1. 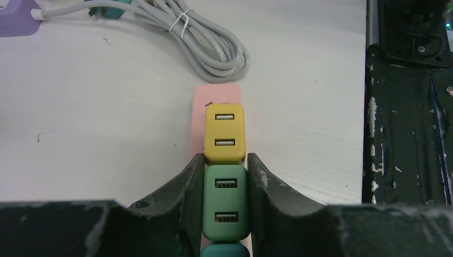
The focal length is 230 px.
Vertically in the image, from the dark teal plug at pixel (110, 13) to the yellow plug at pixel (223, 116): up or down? Down
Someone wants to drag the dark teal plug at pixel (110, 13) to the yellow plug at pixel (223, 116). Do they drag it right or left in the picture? Right
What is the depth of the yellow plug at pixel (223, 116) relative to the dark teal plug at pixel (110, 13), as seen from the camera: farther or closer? Closer
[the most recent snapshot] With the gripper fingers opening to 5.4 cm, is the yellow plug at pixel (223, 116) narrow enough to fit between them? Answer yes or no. Yes
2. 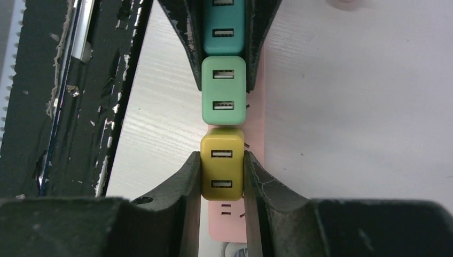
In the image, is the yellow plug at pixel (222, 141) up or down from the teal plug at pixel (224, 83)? Down
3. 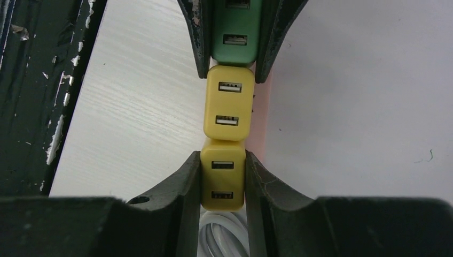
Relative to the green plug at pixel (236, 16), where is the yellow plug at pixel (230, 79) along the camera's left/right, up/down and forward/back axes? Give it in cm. Left: 0.3 cm, down: 3.0 cm, forward: 0.5 cm
